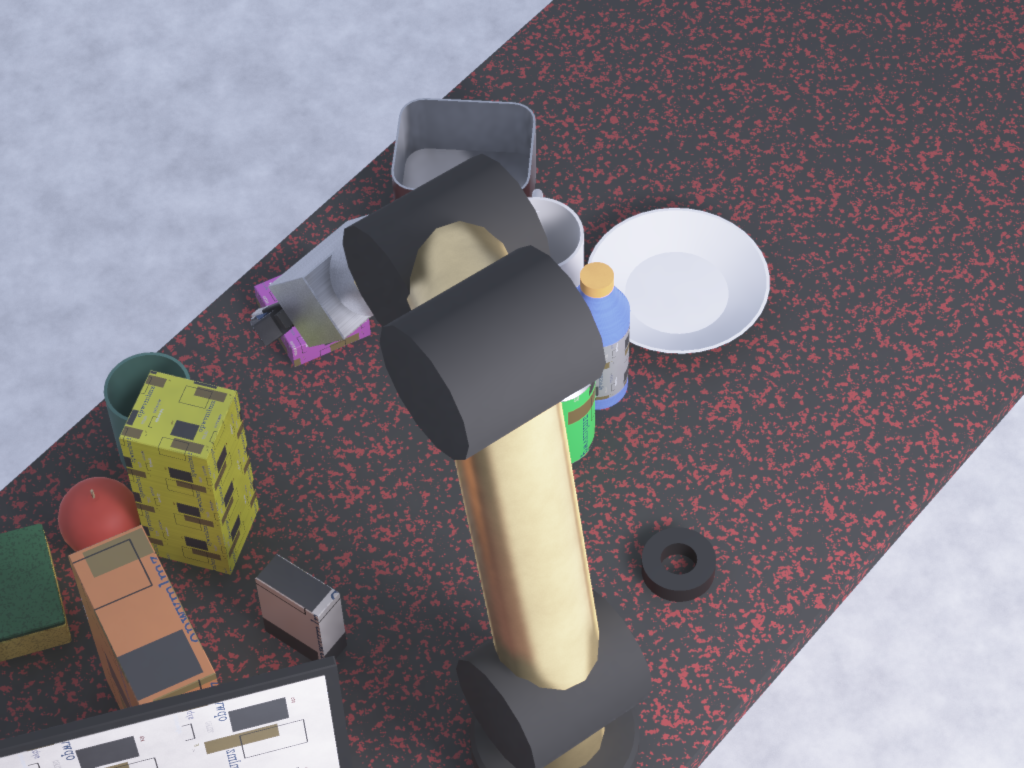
Question: What's the distance from my viewpoint to the spot at (x=56, y=444) in m? Leave out the unit.
Answer: 2.28

Question: What depth would a depth sensor at the camera report for the spot at (x=123, y=227) in m? Leave out the unit.
Answer: 3.37

Question: Find the depth of the box @ (x=138, y=622). Use m. Leave out the unit.
Answer: 1.93

